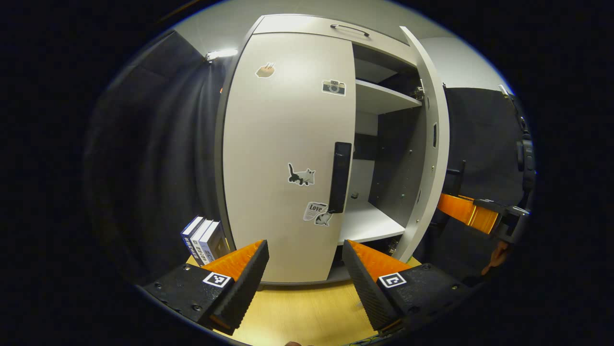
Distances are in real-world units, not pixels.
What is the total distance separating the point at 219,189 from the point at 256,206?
8.1 centimetres

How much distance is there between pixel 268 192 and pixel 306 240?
16.1cm

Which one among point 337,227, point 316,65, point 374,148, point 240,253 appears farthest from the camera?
point 374,148

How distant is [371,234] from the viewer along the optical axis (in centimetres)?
39.0

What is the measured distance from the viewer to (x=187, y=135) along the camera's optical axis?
619 mm

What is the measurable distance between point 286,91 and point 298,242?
1.183ft

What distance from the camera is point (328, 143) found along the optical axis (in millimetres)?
269

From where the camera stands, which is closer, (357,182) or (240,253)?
(240,253)

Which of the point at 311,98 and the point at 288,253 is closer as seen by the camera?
the point at 311,98

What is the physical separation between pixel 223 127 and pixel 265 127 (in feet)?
0.260

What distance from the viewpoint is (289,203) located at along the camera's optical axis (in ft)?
0.952

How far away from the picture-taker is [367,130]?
0.552m

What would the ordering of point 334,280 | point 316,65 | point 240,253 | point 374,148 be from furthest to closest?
point 374,148 → point 334,280 → point 316,65 → point 240,253

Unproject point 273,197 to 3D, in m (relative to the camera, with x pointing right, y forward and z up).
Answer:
(-0.062, 0.282, -0.047)

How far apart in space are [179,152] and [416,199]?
3.439 feet

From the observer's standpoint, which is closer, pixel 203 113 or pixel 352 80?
pixel 352 80

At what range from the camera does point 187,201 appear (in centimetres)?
64.6

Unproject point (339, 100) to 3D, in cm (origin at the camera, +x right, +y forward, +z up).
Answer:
(6.3, 25.3, 16.1)

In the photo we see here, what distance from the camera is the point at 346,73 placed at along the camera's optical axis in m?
0.242

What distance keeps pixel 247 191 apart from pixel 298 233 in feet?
0.489

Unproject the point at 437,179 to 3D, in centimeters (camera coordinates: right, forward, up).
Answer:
(33.4, 28.3, -1.3)

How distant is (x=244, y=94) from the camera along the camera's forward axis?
0.745 ft

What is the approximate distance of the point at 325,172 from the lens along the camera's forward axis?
11.10 inches
